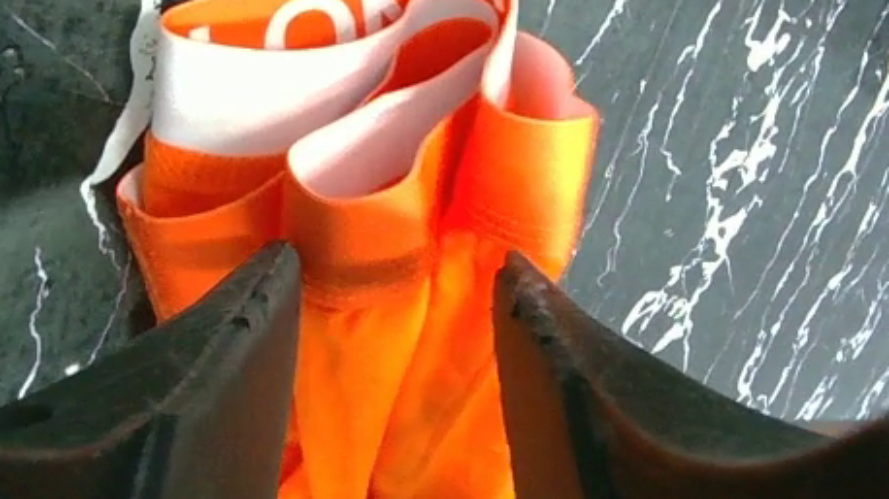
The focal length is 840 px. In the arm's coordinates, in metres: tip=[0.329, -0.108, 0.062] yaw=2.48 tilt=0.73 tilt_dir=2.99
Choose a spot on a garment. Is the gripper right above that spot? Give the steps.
Garment: pixel (371, 134)
Going straight down, the gripper lands at: (392, 257)
Error right in the image ~ 0.004 m
Error up in the image ~ 0.019 m
Image right, in the arm's axes = (cos(yaw), sin(yaw)) = (cos(2.48), sin(2.48)) = (-0.789, 0.614)
Image up, in the arm's axes = (-sin(yaw), cos(yaw)) = (-0.614, -0.789)
Move = error right * image right + error up * image up = 0.004 * (-0.789, 0.614) + 0.019 * (-0.614, -0.789) = (-0.015, -0.013) m
New position = tip + move = (0.329, -0.108) + (-0.015, -0.013) = (0.314, -0.121) m
Distance to move = sqrt((-0.015)**2 + (-0.013)**2) = 0.01985 m
Lined up (within 0.02 m)? 0.01985 < 0.02, so yes
